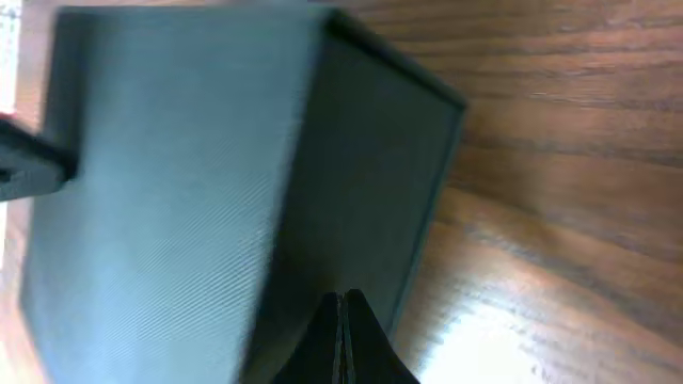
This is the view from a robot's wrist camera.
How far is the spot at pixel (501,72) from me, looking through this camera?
Relative to the camera, the spot at pixel (501,72) sits at a depth of 12.3 cm.

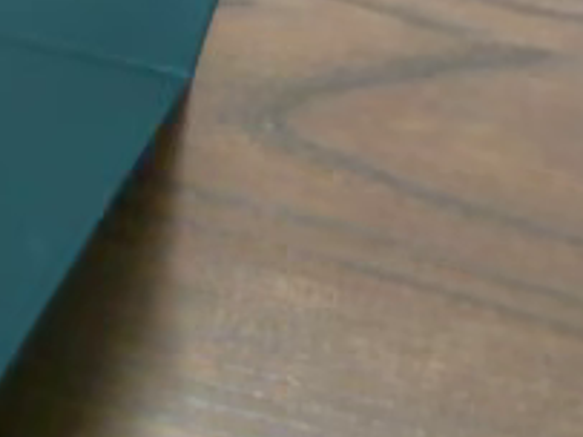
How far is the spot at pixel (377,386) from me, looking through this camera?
Relative to the camera, the spot at pixel (377,386) sits at a depth of 31.4 cm.

